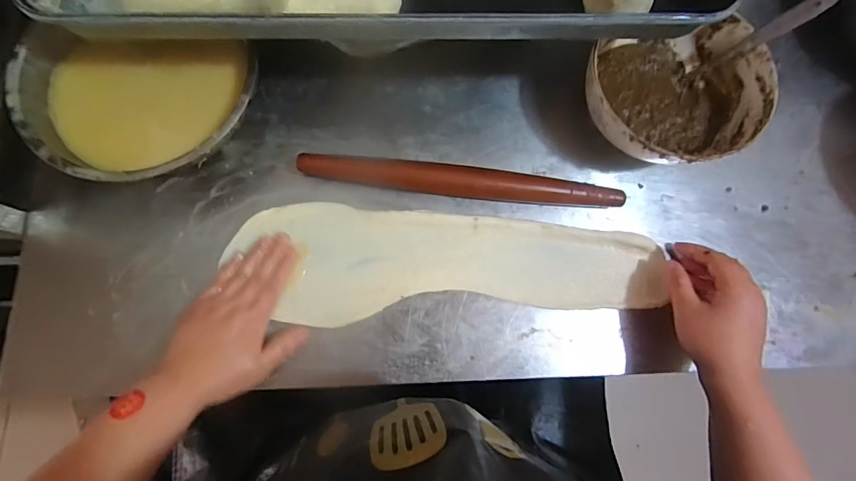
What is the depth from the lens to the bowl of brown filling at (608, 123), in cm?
46.0
